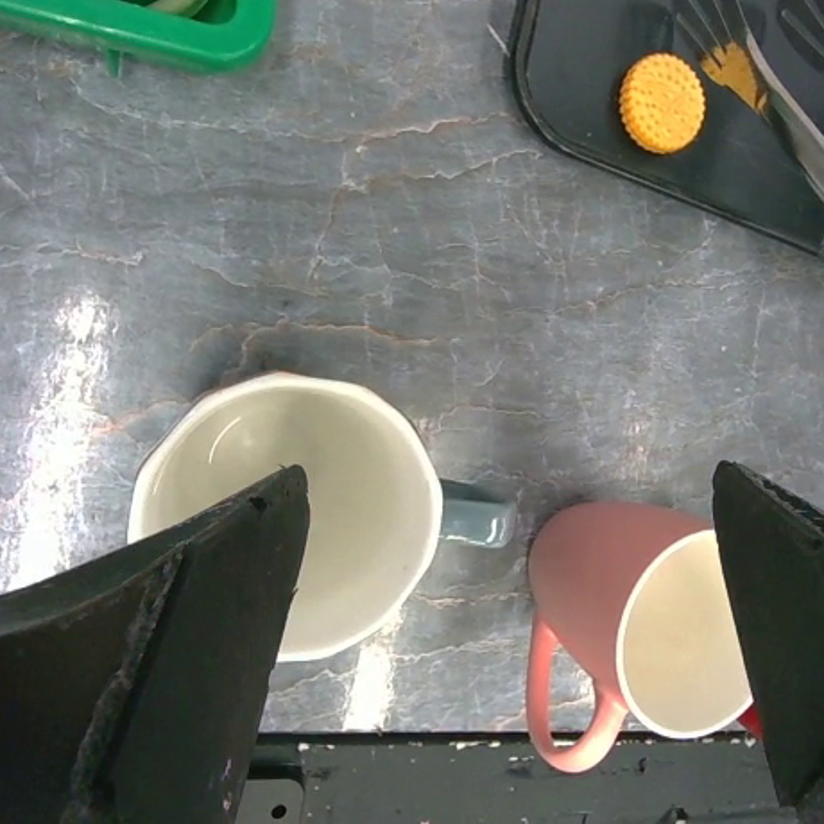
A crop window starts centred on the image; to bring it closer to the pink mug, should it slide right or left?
right
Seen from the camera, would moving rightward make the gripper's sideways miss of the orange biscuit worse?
no
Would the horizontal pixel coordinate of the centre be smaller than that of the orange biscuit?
yes
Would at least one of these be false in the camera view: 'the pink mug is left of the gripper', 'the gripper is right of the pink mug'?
yes
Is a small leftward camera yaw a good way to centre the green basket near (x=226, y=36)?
yes
